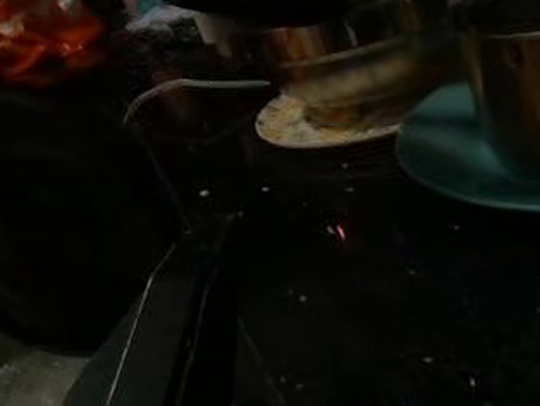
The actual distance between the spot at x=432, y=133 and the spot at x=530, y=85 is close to 9 cm.
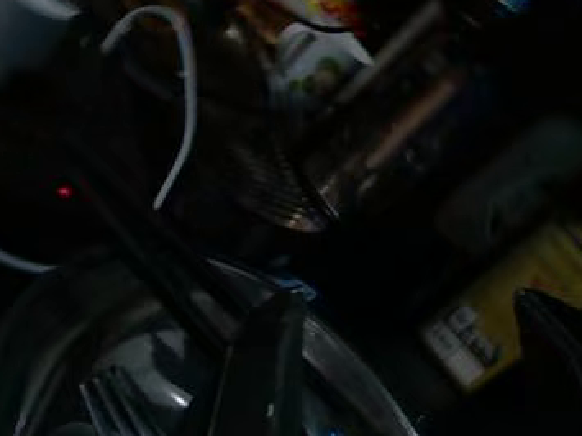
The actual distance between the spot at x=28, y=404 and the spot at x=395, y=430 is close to 13 cm.
